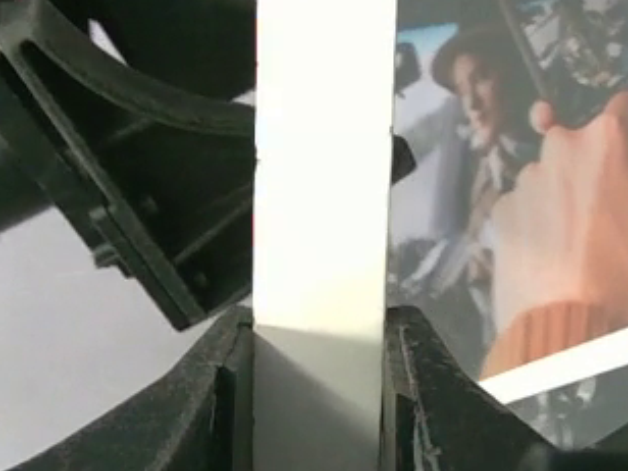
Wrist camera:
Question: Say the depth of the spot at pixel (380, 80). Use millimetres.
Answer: Maybe 125 mm.

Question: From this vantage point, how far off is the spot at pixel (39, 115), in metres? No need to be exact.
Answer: 0.24 m, roughly.

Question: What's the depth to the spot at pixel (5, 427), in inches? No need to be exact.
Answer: Around 25 in.

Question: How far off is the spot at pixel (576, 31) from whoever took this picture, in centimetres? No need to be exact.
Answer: Estimated at 43 cm.

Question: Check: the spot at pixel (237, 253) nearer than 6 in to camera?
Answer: No.

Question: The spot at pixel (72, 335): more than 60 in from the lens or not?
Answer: No.

